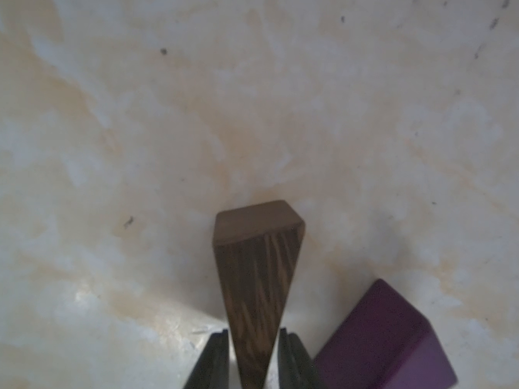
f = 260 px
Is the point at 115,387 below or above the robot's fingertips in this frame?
Below.

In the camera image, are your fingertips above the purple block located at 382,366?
Yes.

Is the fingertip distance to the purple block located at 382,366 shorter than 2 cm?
No.

